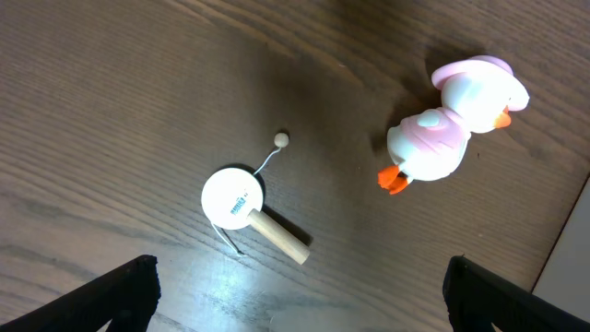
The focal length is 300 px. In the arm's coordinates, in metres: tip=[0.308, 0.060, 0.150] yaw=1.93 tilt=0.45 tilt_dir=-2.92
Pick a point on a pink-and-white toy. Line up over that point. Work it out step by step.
Pink-and-white toy: pixel (476, 82)
Where the gripper would land: (283, 204)
Offset right in the picture: about 0.133 m
Offset up in the picture: about 0.093 m
Picture right, in the arm's axes = (cos(yaw), sin(yaw)) = (cos(1.93), sin(1.93)) = (-0.352, 0.936)
Picture up, in the arm's axes = (-sin(yaw), cos(yaw)) = (-0.936, -0.352)
Move = offset right * picture right + offset up * picture up = 0.133 * (-0.352, 0.936) + 0.093 * (-0.936, -0.352) = (-0.134, 0.092) m
Target = tip + move = (0.308, 0.060) + (-0.134, 0.092) = (0.174, 0.152) m
Length of the move = sqrt((-0.134)^2 + 0.092^2) = 0.163 m
Lined up before moving (within 0.02 m)? 0.163 >= 0.02, so no
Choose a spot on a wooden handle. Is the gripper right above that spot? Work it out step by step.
Wooden handle: pixel (265, 225)
Where the gripper would land: (283, 204)
Offset right in the picture: about -0.015 m
Offset up in the picture: about -0.015 m
Picture right, in the arm's axes = (cos(yaw), sin(yaw)) = (cos(1.93), sin(1.93)) = (-0.352, 0.936)
Picture up, in the arm's axes = (-sin(yaw), cos(yaw)) = (-0.936, -0.352)
Move = offset right * picture right + offset up * picture up = -0.015 * (-0.352, 0.936) + (-0.015) * (-0.936, -0.352) = (0.019, -0.009) m
Target = tip + move = (0.308, 0.060) + (0.019, -0.009) = (0.327, 0.051) m
Length of the move = sqrt(0.019^2 + (-0.009)^2) = 0.021 m
Lined up (within 0.02 m)? 0.021 >= 0.02, so no
